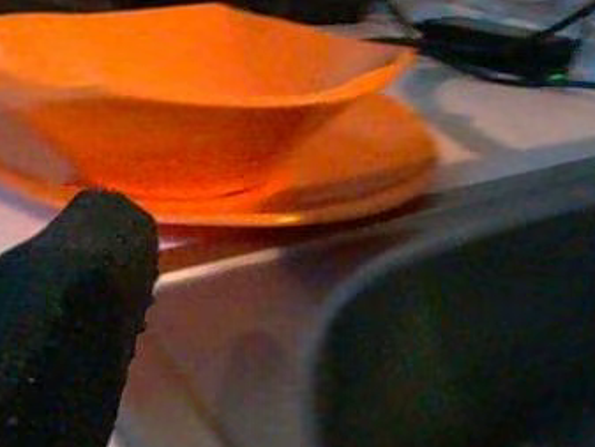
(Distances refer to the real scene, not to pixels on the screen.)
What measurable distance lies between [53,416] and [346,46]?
327 mm

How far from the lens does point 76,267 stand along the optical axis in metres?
0.078

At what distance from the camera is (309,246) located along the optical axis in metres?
0.266

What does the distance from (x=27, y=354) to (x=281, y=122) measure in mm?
194

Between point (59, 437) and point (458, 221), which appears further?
point (458, 221)

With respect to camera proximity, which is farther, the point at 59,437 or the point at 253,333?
the point at 253,333

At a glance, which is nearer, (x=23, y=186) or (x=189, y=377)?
(x=189, y=377)

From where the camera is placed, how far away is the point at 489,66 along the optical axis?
55.7 centimetres

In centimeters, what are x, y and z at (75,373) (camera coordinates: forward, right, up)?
(7.6, -2.2, -1.5)

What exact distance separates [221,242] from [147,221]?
0.165 meters

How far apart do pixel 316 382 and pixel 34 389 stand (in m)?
0.142

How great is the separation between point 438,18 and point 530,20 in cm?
10.4

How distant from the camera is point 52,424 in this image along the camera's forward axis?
7.2cm

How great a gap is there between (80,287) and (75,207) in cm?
2.2

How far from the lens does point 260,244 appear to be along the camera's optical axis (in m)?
0.264

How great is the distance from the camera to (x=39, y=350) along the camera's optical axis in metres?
0.069

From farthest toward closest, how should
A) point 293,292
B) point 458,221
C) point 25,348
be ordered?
1. point 458,221
2. point 293,292
3. point 25,348

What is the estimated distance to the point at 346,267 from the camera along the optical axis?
256 millimetres

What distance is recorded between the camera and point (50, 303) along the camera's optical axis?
0.073 meters

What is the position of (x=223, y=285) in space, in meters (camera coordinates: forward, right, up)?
(0.241, -0.024, -0.020)

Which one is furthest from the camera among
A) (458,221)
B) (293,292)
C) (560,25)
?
(560,25)

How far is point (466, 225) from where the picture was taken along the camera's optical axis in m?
0.291

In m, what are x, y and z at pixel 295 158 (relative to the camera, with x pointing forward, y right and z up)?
(0.331, -0.001, 0.031)
